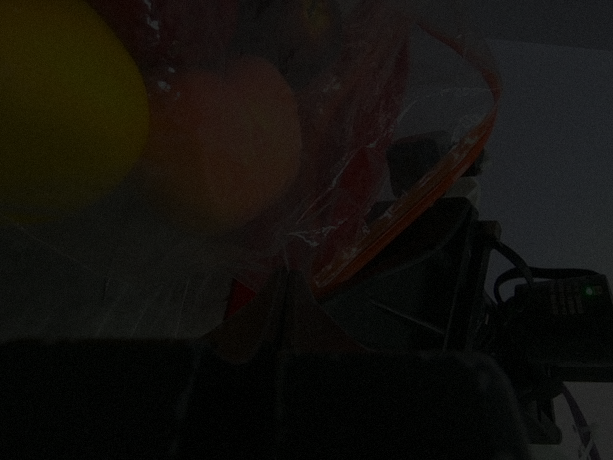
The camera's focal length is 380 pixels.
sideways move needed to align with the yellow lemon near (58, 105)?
Left: 1.8 inches
